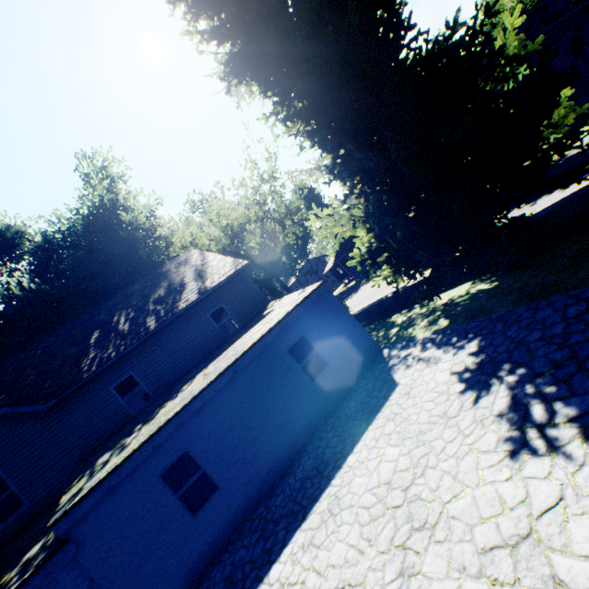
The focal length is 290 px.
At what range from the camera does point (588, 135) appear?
49.1ft

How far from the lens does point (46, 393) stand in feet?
38.8

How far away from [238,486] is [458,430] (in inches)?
250

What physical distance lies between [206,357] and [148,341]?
2.71 metres

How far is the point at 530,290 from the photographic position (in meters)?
7.03

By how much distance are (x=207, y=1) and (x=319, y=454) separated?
13.2 metres

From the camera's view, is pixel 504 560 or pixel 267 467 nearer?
pixel 504 560

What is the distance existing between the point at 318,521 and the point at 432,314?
745 centimetres

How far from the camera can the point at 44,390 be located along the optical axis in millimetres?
12039

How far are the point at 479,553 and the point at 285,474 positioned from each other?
6.15m

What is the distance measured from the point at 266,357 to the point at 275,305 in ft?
14.4

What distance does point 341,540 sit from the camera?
4.94 m

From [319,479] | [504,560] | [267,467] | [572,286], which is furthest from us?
[267,467]

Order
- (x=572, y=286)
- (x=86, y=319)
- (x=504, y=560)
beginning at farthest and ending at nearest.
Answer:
(x=86, y=319) → (x=572, y=286) → (x=504, y=560)

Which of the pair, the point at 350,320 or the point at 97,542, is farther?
the point at 350,320

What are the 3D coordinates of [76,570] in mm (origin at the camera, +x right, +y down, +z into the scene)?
(-7558, 9571, 10227)

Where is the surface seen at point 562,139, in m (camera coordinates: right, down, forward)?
(6.28, -3.63, 6.89)

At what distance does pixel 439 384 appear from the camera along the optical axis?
6594 millimetres

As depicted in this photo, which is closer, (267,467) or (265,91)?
(267,467)

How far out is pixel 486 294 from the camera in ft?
28.2

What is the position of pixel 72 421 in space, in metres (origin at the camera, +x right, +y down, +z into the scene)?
(-8.70, 4.95, 11.53)

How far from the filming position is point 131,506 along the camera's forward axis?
24.4 ft

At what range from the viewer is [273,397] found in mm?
9555
